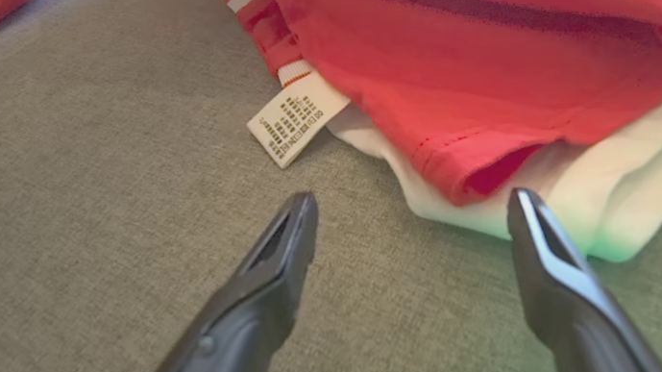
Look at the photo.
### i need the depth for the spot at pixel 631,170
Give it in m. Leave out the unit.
0.124

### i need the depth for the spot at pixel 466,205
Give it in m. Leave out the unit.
0.132

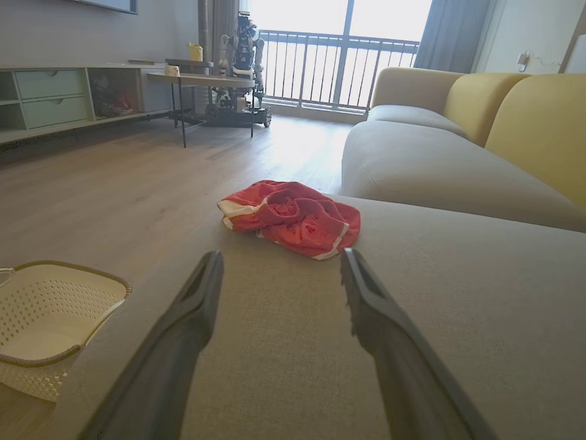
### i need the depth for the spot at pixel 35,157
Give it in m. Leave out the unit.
1.765

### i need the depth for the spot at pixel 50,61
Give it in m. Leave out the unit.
1.820

